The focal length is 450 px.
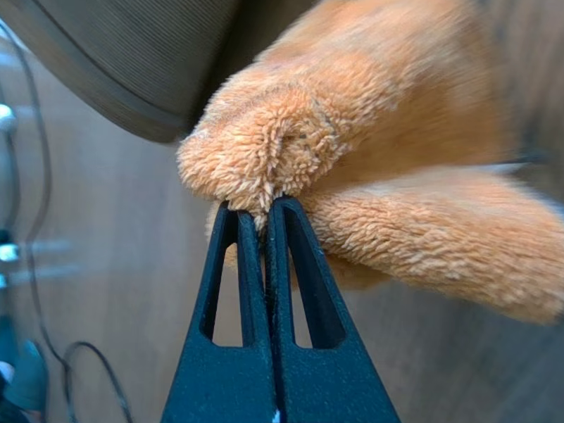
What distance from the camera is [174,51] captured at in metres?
0.308

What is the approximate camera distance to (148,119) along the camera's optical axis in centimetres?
35.5

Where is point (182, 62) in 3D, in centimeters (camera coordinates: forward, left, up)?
(32.2, 7.2, 10.7)

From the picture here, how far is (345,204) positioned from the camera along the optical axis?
13.2 centimetres

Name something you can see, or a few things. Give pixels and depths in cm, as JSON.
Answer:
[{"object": "orange-tan microfibre cloth", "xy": [376, 177], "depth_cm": 15.7}]

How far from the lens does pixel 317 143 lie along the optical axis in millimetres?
128

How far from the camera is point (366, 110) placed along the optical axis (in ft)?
0.470

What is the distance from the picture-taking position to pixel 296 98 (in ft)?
0.425

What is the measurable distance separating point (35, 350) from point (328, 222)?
3.568 feet

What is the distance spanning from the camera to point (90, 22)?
274 millimetres

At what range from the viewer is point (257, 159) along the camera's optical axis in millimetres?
115

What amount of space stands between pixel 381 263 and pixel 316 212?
0.076 ft

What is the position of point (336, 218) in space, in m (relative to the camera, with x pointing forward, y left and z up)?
(0.130, -0.015, -0.002)

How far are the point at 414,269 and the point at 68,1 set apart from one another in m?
0.259
